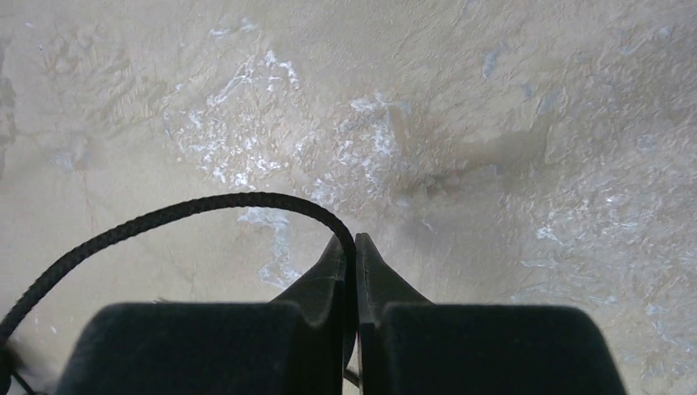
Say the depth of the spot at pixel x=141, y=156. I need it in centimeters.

21.6 cm

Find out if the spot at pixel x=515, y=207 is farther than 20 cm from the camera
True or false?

false

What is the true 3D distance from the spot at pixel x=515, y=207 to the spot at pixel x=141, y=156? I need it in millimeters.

211 mm

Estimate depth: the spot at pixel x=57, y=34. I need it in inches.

8.1 in

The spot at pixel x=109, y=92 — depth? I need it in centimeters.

20.7 cm

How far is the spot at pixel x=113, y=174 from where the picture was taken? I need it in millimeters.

229 mm

